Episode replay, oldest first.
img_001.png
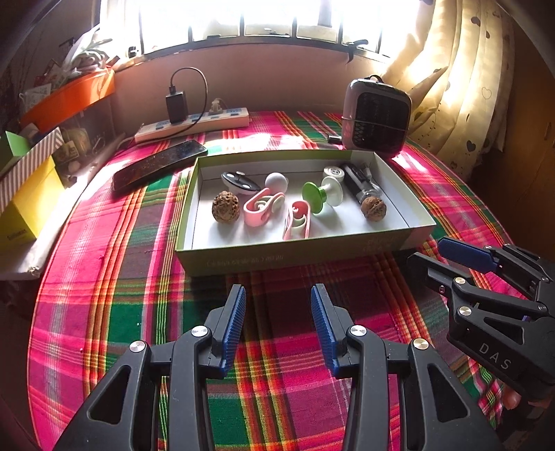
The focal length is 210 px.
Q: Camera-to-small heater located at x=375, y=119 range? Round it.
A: 28 cm
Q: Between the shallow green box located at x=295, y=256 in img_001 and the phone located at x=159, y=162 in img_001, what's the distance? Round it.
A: 26 cm
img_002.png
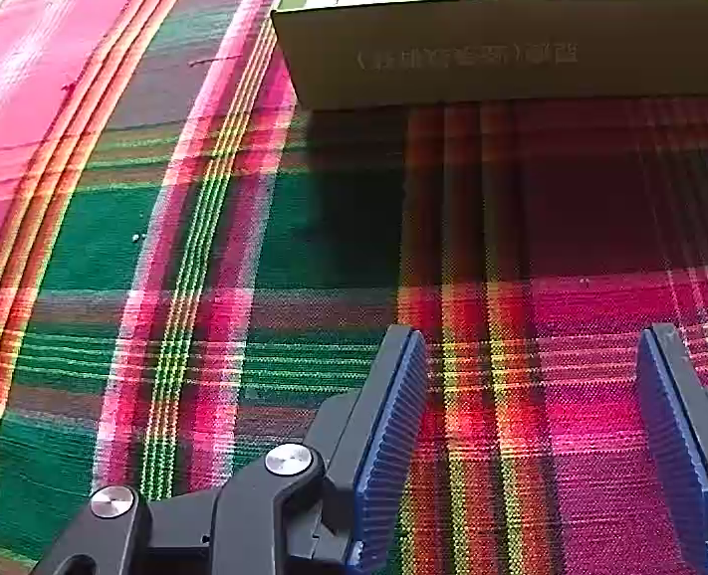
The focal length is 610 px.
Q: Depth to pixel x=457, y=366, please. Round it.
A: 13 cm
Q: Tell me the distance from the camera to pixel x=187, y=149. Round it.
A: 19 cm
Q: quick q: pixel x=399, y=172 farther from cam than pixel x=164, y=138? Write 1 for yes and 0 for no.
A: 0
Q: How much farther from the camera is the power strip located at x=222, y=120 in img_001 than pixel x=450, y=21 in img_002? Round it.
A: 24 cm
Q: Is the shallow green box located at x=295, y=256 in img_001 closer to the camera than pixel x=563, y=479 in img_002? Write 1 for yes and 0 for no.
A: 0
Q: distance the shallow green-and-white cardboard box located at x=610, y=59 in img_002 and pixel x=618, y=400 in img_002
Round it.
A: 9 cm
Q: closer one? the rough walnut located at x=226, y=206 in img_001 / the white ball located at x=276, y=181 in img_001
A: The rough walnut
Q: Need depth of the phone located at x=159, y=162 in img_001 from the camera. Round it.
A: 28 cm
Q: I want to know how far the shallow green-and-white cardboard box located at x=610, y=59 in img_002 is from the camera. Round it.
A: 14 cm
